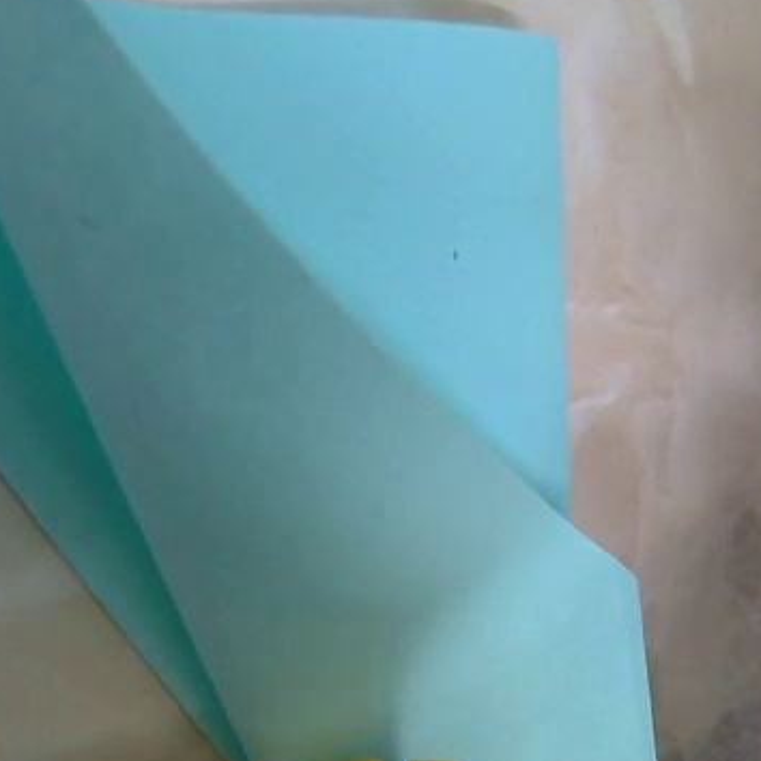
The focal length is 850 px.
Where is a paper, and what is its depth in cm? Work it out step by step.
Position in the image: (252, 327)
Edges: (154, 664), (241, 17)
Span in the image = √((241 - 154)² + (664 - 17)²) = 653 px
Real span ≈ 5.8 cm
Depth = focal length × real span / span in the image = 850 × 5.8 / 653 = 7.5 cm
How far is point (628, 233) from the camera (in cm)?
12.0
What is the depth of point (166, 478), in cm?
7.1
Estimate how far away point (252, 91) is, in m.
0.07
